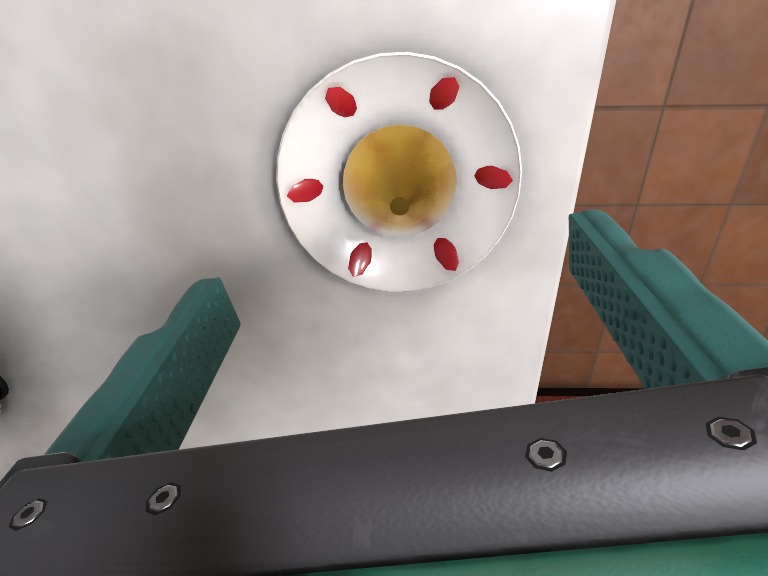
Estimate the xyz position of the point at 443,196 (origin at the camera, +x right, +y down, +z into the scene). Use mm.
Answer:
(26, -41, 209)

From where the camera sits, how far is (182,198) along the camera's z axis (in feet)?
0.77

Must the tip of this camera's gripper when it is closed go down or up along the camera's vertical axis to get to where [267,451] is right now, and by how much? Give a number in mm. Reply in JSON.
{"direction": "down", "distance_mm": 28}

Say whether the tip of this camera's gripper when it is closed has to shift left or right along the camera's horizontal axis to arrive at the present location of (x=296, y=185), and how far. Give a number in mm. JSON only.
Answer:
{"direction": "left", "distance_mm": 43}

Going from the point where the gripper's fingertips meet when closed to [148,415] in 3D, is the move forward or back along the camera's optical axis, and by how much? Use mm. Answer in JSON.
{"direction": "back", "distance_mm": 44}

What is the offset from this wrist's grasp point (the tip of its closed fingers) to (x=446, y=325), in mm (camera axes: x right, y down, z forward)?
(33, 26, 117)

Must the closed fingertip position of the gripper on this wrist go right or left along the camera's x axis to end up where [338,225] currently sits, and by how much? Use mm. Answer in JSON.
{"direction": "left", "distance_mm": 25}

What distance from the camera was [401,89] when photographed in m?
0.20

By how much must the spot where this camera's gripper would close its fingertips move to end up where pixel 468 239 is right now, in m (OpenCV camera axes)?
(0.039, -0.019, 0.077)

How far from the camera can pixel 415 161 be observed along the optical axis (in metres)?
0.20

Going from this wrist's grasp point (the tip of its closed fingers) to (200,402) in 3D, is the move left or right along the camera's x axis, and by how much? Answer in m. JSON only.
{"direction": "left", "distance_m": 0.054}

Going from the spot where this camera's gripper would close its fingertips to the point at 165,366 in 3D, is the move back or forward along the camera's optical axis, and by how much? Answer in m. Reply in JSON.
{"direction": "back", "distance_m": 0.034}

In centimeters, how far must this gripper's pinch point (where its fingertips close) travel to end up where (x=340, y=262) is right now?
8.6

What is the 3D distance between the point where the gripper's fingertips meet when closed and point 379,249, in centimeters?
8.7

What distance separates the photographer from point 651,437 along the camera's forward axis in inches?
2.19

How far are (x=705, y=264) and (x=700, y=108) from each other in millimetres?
401

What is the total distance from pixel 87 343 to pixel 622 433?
0.31 m

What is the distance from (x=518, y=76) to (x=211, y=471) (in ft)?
0.65

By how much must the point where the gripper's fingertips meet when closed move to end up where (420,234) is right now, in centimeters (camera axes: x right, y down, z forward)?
(1.6, -2.2, 8.4)

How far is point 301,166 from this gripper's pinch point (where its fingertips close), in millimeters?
88
